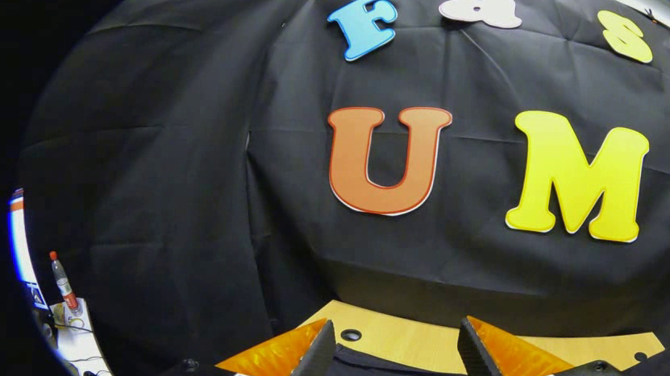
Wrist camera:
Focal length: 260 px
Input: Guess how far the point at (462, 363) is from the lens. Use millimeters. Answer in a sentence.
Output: The distance from the camera to the point at (462, 363) is 390 mm.
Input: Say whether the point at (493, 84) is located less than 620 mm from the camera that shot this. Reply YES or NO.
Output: YES
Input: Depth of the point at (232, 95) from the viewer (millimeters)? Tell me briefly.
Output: The point at (232, 95) is at a depth of 696 mm.
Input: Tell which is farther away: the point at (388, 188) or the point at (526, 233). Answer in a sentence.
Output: Of the point at (388, 188) and the point at (526, 233), the one farther from the camera is the point at (388, 188).
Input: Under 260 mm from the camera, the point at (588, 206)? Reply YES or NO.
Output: NO
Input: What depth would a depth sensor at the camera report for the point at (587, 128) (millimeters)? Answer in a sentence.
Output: The point at (587, 128) has a depth from the camera of 319 mm.
